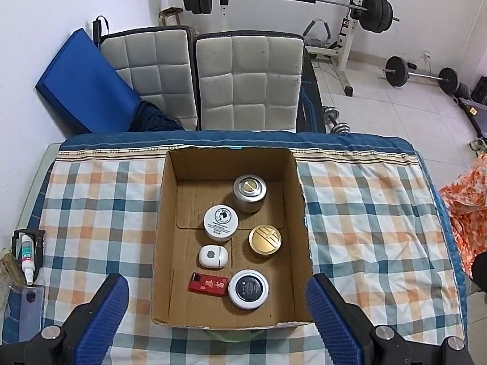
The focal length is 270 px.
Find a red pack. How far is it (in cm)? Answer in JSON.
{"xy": [208, 284], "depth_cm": 50.2}
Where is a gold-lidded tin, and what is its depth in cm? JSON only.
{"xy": [264, 241], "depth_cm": 52.7}
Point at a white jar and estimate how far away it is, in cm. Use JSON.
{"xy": [220, 223], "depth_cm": 53.6}
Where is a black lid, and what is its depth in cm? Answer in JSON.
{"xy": [249, 289], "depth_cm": 47.7}
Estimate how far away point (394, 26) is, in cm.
171.9
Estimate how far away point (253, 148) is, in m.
0.540
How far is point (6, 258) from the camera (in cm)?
52.6
